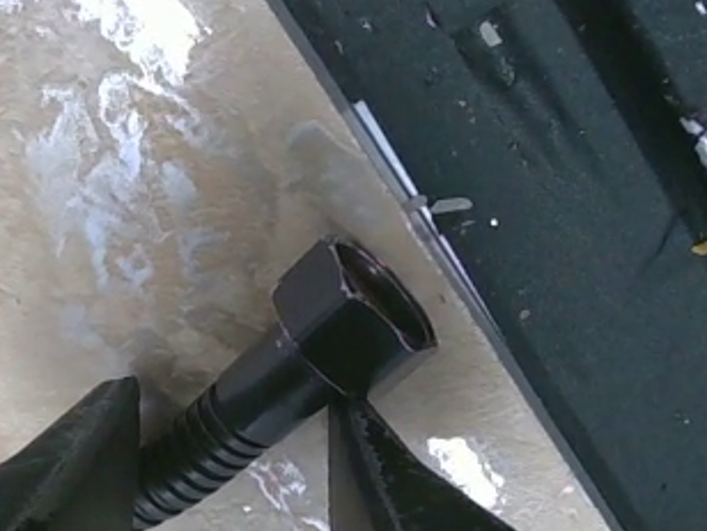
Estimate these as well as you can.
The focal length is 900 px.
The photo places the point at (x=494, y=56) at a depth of 5.9 inches.
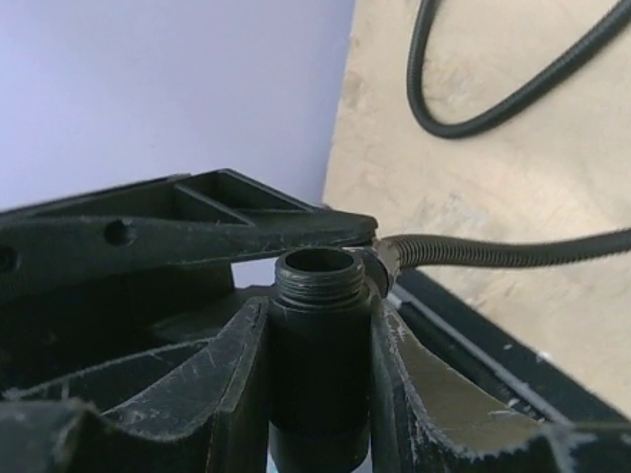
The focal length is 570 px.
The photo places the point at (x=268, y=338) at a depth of 4.7 inches.
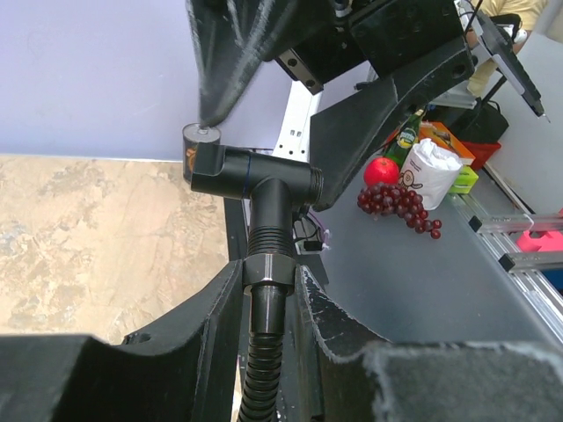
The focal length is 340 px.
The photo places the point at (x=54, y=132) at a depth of 28.4 inches.
